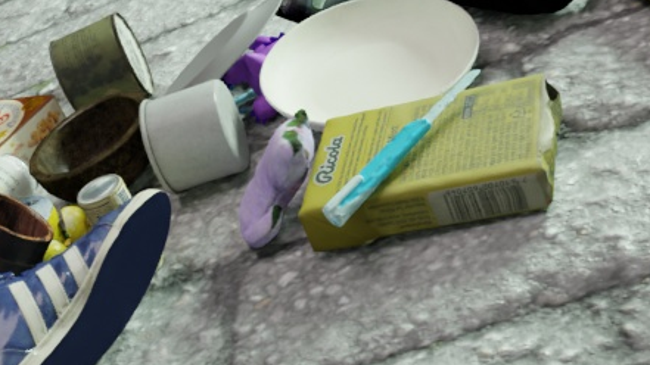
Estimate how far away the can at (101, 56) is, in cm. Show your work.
Opposite edges: (108, 15), (145, 99)
True span across the line of sight ≈ 9.1 cm
Span in pixels = √((145 − 108)² + (99 − 15)²) = 92 px
Focal length ≈ 1350 px
Distance from the camera = focal length × true span / span in pixels = 1350 × 9.1 / 92 = 133.5 cm
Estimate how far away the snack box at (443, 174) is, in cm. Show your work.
Opposite edges: (305, 189), (557, 138)
True span across the line of sight ≈ 18.4 cm
Span in pixels = √((557 − 305)² + (189 − 138)²) = 257 px
Distance from the camera = focal length × true span / span in pixels = 1350 × 18.4 / 257 = 96.7 cm
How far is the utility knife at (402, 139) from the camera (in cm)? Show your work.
Opposite edges: (475, 68), (328, 221)
True span across the line of sight ≈ 14.8 cm
Span in pixels = √((475 − 328)² + (221 − 68)²) = 212 px
Distance from the camera = focal length × true span / span in pixels = 1350 × 14.8 / 212 = 94.2 cm
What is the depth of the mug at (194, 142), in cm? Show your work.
Opposite edges: (145, 151), (243, 120)
True span across the line of sight ≈ 8.6 cm
Span in pixels = √((243 − 145)² + (151 − 120)²) = 103 px
Distance from the camera = focal length × true span / span in pixels = 1350 × 8.6 / 103 = 112.7 cm
